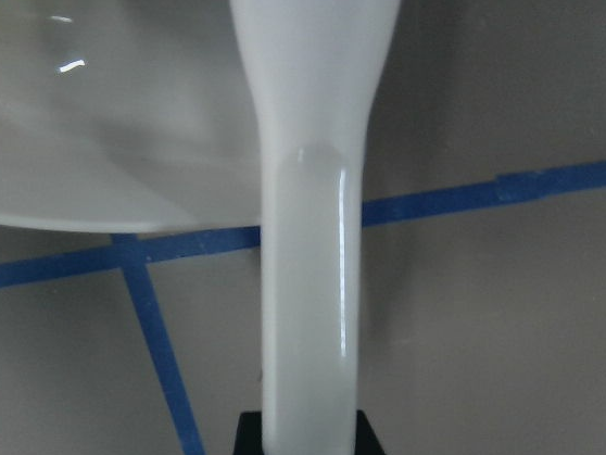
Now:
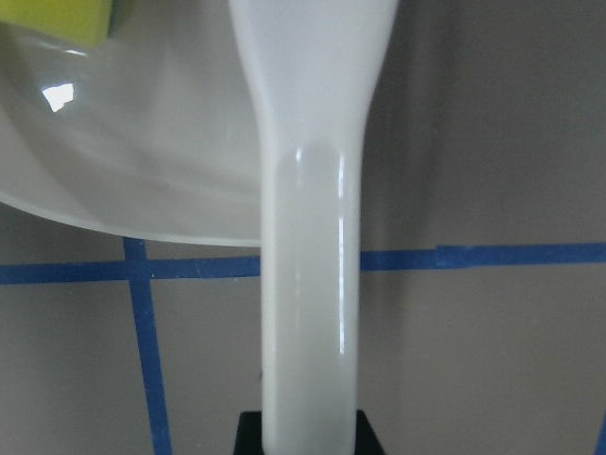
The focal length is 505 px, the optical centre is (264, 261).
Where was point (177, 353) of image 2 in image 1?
[192, 346]
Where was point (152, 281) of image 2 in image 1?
[149, 266]
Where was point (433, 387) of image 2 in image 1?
[506, 349]
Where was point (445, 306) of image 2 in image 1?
[514, 251]
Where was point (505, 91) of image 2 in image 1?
out of view
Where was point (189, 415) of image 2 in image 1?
[217, 414]
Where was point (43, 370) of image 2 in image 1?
[43, 383]
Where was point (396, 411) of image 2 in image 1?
[462, 382]
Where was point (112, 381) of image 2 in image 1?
[123, 386]
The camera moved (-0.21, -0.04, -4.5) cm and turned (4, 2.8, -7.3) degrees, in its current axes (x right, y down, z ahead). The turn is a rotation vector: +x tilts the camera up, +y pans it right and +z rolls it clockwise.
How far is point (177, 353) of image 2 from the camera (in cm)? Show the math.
Same point in image 1: (192, 346)
Lens distortion: small
Corrected for the turn = (192, 346) rotated by (-4, -2.8, 7.3) degrees = (153, 372)
Disparity in x = 153 - 177 = -24 px
Pixels from centre = 153 - 264 = -111 px
Depth = (focal length * move right - pixels from centre * move ahead) / disparity = (505 * (-0.21) - (-111) * (-4.5)) / (-24) = (-106.05 - 499.5) / (-24) = -605.55 / (-24) = 25.2 cm
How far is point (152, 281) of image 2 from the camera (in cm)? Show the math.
Same point in image 1: (149, 266)
Lens distortion: small
Corrected for the turn = (149, 266) rotated by (-4, -2.8, 7.3) degrees = (121, 285)
Disparity in x = 121 - 152 = -31 px
Pixels from centre = 121 - 264 = -143 px
Depth = (focal length * move right - pixels from centre * move ahead) / disparity = (505 * (-0.21) - (-143) * (-4.5)) / (-31) = (-106.05 - 643.5) / (-31) = -749.55 / (-31) = 24.2 cm
